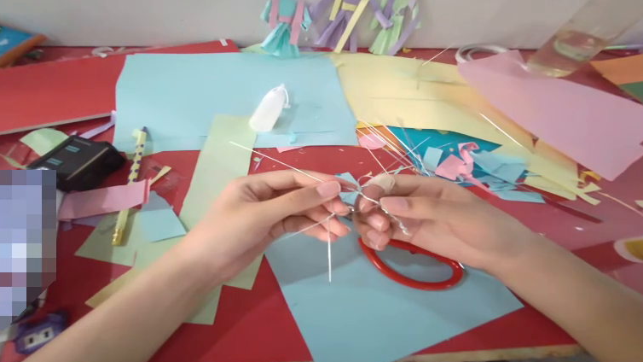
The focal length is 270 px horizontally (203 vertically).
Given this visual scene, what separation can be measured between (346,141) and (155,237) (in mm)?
251

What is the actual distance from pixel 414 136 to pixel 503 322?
258mm

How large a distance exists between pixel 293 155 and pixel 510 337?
289 mm

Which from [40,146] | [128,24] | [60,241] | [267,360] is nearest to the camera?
[267,360]

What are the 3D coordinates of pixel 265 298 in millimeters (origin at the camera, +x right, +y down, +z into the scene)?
(-47, 130, 222)

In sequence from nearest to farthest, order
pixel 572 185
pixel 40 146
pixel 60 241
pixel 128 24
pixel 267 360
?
pixel 267 360
pixel 60 241
pixel 40 146
pixel 572 185
pixel 128 24

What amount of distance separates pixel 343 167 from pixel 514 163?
201 mm

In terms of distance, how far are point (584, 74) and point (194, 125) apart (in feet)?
2.026

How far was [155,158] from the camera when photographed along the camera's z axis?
29.8 cm

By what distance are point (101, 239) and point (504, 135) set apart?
48.2cm

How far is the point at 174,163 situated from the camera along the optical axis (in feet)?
0.973

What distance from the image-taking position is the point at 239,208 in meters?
0.176

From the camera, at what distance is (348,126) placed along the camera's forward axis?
14.14 inches

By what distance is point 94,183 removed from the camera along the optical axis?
25.9 centimetres

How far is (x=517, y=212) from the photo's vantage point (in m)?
0.314

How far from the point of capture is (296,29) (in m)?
0.410

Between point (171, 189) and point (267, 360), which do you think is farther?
point (171, 189)

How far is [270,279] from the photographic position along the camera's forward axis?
23.1 centimetres

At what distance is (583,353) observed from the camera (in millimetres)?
239

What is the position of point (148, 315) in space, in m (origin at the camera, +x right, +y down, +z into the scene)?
(-0.110, 0.114, 0.160)

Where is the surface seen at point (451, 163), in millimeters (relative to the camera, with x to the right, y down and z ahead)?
(146, -26, 335)

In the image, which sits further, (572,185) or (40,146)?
(572,185)
